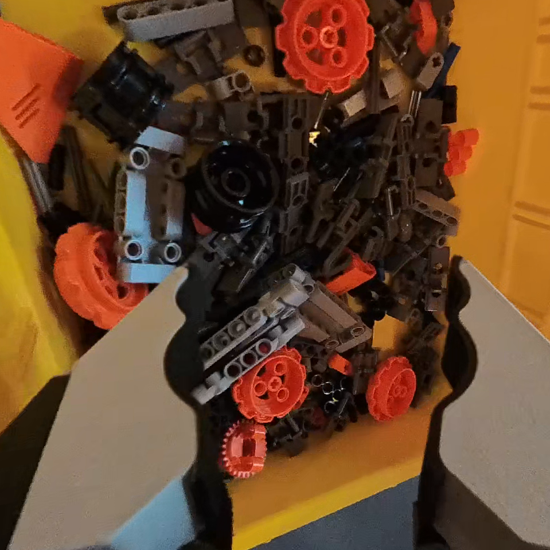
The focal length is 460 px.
What is the depth value of the surface at (x=101, y=152) in mm? That's 184 mm.
Could you estimate how far the surface at (x=307, y=149) is from the camera in mm? Approximately 198 mm.
Along the viewing direction, how far away is the surface at (x=280, y=261) in mm? Somewhere near 210 mm.
So how far away from us is the surface at (x=275, y=148) in this picture in mm? Close to 193 mm.
Please compute the straight-line distance between the surface at (x=280, y=261) and the surface at (x=238, y=74). [mm] It's about 76 mm.
Guess how far the surface at (x=58, y=265) is from the lens. [mm] I'd estimate 164 mm.
